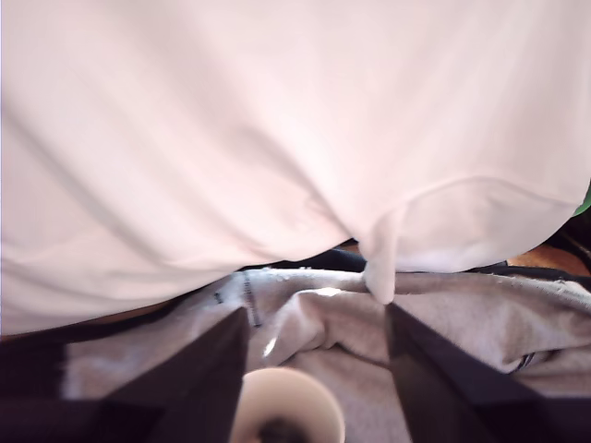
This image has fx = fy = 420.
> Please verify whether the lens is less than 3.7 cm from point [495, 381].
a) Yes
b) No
b) No
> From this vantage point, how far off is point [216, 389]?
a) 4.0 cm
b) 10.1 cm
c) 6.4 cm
b) 10.1 cm
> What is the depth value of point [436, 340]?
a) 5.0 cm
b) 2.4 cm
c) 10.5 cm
c) 10.5 cm
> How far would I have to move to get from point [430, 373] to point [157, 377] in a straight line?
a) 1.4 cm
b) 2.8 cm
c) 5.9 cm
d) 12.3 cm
c) 5.9 cm
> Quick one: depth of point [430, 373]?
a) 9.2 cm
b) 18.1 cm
a) 9.2 cm
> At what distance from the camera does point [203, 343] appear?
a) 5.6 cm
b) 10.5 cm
b) 10.5 cm
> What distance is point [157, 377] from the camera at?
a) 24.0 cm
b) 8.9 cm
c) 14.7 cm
b) 8.9 cm
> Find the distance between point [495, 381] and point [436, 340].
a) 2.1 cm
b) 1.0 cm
a) 2.1 cm
